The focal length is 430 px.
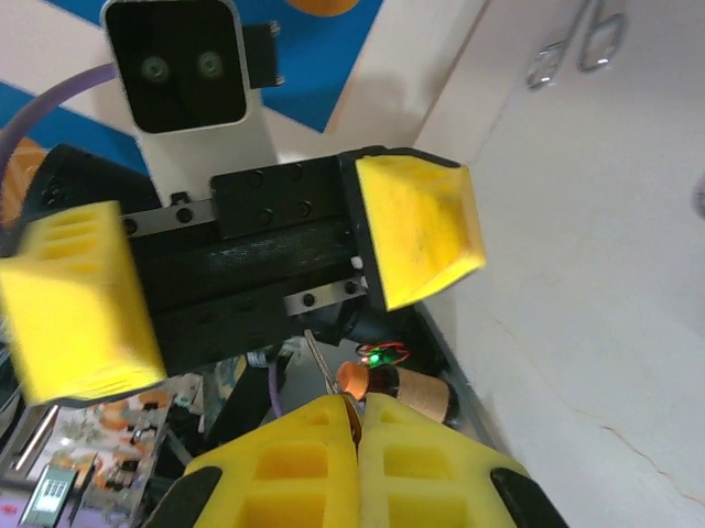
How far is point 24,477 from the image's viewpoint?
3.437 metres

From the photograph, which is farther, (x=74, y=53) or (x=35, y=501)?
(x=35, y=501)

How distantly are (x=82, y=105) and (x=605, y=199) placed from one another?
724mm

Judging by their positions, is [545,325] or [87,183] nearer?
[87,183]

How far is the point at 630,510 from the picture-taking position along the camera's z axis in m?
0.217

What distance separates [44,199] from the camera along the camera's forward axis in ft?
0.656

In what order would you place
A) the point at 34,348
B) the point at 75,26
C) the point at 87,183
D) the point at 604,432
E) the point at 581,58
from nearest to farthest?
the point at 34,348 < the point at 87,183 < the point at 604,432 < the point at 581,58 < the point at 75,26

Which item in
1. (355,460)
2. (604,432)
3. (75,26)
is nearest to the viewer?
(355,460)

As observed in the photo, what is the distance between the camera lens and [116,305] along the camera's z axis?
8.2 cm

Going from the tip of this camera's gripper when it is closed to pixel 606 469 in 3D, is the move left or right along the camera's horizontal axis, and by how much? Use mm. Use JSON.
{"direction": "right", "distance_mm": 139}

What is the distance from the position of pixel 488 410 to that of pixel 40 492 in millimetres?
4117

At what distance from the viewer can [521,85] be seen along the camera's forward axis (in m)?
0.454

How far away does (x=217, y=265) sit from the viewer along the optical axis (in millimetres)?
164

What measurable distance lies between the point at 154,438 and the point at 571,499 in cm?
408.4

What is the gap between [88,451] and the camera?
12.486 ft

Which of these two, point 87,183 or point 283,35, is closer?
point 87,183

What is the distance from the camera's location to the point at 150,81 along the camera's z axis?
14.7 cm

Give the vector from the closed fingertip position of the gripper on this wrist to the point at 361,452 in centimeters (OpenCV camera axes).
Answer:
(0.0, -0.4, -2.6)

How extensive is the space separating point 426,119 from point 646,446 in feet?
1.900

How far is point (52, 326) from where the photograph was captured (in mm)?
86

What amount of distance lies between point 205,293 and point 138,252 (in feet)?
0.095

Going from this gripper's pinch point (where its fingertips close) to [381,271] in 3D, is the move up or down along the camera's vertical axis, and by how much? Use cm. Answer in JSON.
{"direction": "up", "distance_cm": 3.1}

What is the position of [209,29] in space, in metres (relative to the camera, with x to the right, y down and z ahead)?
(-0.048, -0.081, 0.147)

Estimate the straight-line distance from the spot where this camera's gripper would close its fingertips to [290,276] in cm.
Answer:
9.1

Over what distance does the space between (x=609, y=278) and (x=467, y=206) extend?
0.209 meters

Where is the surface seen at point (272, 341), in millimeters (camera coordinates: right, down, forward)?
(-31, 31, 170)

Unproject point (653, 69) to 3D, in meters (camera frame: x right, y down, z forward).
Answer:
(0.214, -0.137, 0.302)
